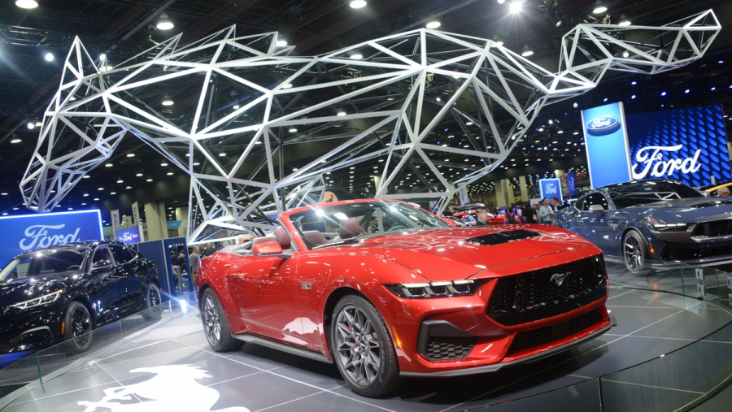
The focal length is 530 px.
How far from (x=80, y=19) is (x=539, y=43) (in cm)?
1229

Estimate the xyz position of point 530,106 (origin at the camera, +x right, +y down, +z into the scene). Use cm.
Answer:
(373, -226, 1192)

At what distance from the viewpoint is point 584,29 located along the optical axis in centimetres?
1223

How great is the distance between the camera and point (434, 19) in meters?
13.0

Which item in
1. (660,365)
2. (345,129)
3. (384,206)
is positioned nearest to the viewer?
(660,365)

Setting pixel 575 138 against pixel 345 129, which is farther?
pixel 575 138

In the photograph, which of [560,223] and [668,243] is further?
[560,223]

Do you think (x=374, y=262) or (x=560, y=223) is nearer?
(x=374, y=262)

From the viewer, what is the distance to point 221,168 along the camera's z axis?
9.49 meters

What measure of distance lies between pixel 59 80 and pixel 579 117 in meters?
19.5

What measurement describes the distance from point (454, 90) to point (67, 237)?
9774 mm

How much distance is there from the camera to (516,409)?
217cm

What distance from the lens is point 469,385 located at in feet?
11.2

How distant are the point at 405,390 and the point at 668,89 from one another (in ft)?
62.7

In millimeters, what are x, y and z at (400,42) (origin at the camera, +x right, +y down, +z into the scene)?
(662, -3129, 10086)

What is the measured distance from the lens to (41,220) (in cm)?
1210

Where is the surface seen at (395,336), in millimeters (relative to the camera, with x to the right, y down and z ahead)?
(179, 791, 3182)

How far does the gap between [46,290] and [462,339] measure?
252 inches

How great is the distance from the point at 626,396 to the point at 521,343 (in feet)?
2.69

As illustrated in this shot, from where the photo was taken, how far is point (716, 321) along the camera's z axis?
14.2 feet

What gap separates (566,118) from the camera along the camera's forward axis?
23109 millimetres

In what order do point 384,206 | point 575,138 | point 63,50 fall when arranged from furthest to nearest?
point 575,138 → point 63,50 → point 384,206

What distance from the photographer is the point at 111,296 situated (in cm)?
846
